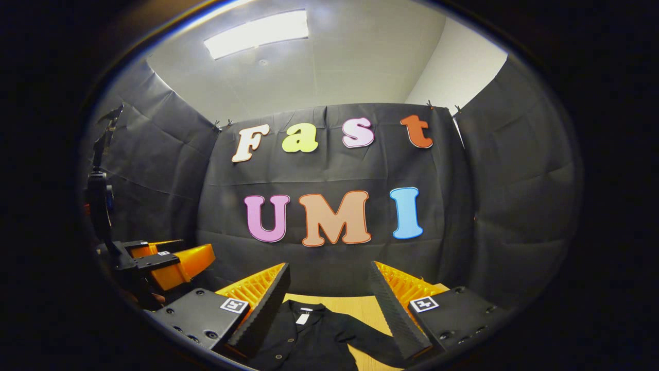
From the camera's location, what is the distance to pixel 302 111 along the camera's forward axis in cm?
105.7

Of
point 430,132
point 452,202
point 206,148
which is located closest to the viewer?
point 452,202

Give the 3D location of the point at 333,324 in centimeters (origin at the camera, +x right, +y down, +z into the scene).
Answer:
(2.8, 53.9, 48.9)

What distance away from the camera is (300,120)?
3.399 ft

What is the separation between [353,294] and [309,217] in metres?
0.53

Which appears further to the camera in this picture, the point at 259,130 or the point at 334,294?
the point at 259,130

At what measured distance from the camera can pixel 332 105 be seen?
3.391ft

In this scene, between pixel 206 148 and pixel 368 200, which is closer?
pixel 368 200

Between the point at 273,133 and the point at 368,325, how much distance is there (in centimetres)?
131.6

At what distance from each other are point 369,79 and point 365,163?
1780 mm

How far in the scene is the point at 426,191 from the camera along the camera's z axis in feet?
2.58

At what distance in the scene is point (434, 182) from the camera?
790mm

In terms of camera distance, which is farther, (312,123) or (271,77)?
(271,77)

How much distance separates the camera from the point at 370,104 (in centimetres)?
98.8

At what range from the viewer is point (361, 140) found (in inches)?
36.48

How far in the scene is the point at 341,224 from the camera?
832 millimetres

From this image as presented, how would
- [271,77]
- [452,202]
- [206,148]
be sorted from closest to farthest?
[452,202] → [206,148] → [271,77]

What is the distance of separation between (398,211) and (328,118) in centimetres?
78.8

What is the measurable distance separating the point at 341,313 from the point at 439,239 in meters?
0.64

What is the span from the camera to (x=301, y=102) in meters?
2.02

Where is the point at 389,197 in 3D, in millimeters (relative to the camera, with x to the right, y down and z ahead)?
(324, -27, 818)

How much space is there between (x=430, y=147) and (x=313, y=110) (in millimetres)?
830

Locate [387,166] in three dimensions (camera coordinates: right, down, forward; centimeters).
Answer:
(33.4, -21.4, 85.7)
